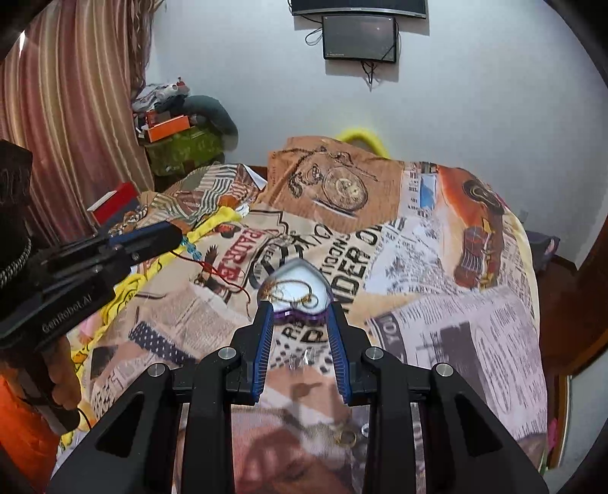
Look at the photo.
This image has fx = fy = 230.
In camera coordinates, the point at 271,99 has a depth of 128.2 centimeters.
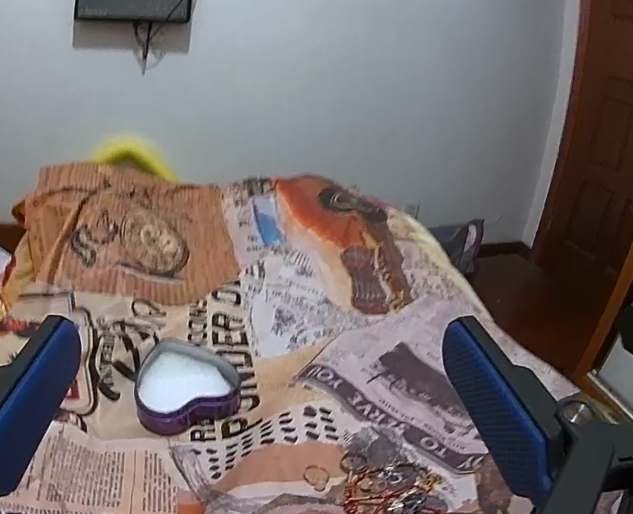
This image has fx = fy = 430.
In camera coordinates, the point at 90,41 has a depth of 116.9 centimeters.
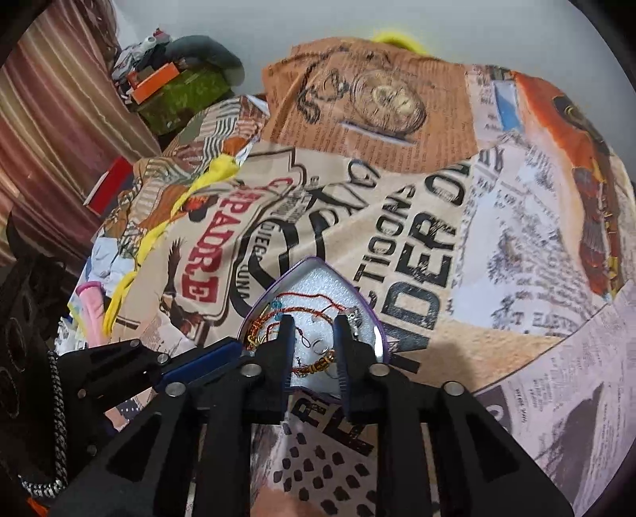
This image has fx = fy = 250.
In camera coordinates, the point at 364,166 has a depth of 31.4 centimeters.
